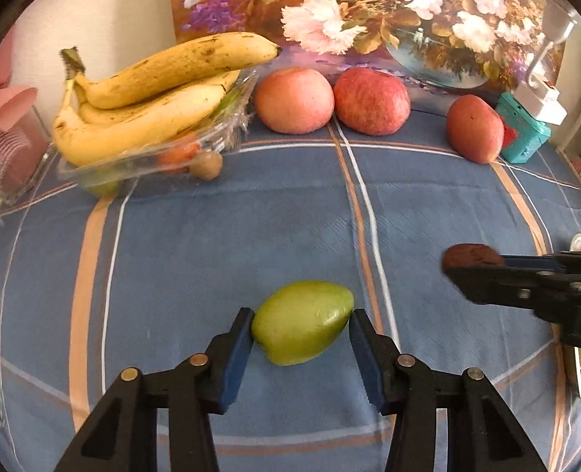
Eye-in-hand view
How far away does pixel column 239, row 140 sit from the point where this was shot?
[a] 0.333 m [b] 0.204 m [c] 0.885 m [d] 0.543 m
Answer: [b] 0.204 m
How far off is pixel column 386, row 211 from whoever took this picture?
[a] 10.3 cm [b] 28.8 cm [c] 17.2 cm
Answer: [c] 17.2 cm
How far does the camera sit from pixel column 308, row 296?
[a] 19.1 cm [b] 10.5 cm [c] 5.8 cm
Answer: [b] 10.5 cm
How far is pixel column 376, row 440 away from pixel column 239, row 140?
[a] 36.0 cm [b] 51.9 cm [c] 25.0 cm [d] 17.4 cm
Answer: [c] 25.0 cm
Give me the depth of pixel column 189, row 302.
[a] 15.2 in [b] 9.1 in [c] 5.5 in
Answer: [c] 5.5 in
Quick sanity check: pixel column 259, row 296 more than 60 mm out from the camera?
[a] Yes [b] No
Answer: [a] Yes
